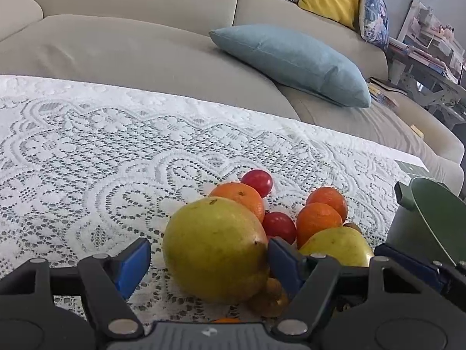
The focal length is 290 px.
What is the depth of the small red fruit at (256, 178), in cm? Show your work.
Real span ≈ 2.8 cm
Edges: (248, 172), (271, 189)
Span in the image = √((271 − 248)² + (189 − 172)²) = 29 px
Distance = focal length × real span ÷ span in the image = 290 × 2.8 ÷ 29 = 28.0 cm
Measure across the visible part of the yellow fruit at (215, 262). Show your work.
Real span ≈ 6.2 cm
Edges: (215, 197), (215, 302)
Span in the image = 302 − 197 = 105 px
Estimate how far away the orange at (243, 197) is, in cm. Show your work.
Real span ≈ 4.0 cm
Edges: (218, 185), (264, 208)
Span in the image = √((264 − 218)² + (208 − 185)²) = 51 px
Distance = focal length × real span ÷ span in the image = 290 × 4.0 ÷ 51 = 22.7 cm
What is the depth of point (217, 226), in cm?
15.6
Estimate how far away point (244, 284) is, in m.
0.151
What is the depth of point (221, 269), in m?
0.149
